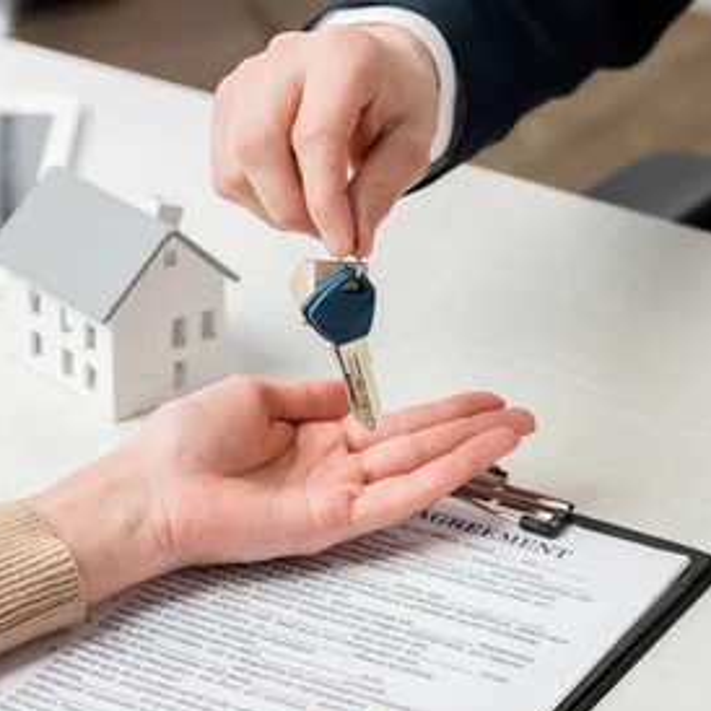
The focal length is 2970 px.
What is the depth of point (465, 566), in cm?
117.0
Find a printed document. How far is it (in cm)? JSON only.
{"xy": [265, 688], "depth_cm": 109.2}
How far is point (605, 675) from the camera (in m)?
1.11
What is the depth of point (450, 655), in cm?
111.6
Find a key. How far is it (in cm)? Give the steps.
Pixel: (343, 325)
Endpoints: (320, 260), (377, 426)
Apparent span = √((377 − 320)² + (426 − 260)²) = 176 px
Real span ≈ 7.0 cm
Distance from the camera = focal length × real span ÷ apparent span = 2970 × 7.0 ÷ 176 = 118.1 cm
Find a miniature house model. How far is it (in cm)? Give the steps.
Pixel: (110, 297)
Endpoints: (19, 206), (203, 385)
Apparent span = √((203 − 19)² + (385 − 206)²) = 257 px
Real span ≈ 10.8 cm
Distance from the camera = focal length × real span ÷ apparent span = 2970 × 10.8 ÷ 257 = 124.8 cm
